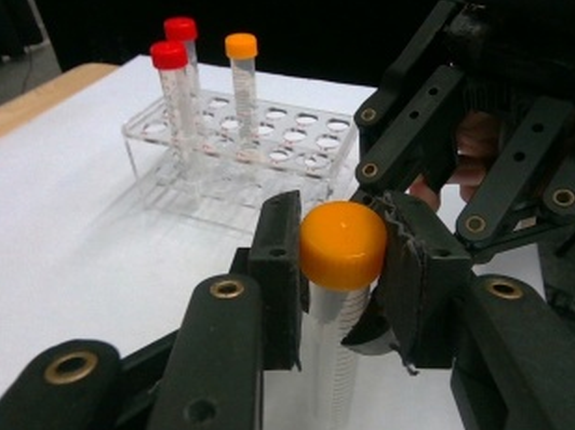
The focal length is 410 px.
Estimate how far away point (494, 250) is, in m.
0.11
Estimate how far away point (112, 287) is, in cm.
26.4
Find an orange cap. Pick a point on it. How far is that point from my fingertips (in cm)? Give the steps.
Where the fingertips would meet: pixel (339, 220), depth ≈ 11.2 cm
Orange cap: pixel (343, 228), depth ≈ 9.3 cm
Ahead = object depth - fingertip depth = 9.3 - 11.2 = -1.9 cm
Right of the fingertips ≈ -0.1 cm
Down from the fingertips ≈ 0.2 cm
Straight-line distance = √(ahead² + right² + down²) = √((-1.9)² + (-0.1)² + 0.2²) = 1.9 cm
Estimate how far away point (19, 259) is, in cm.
28.0
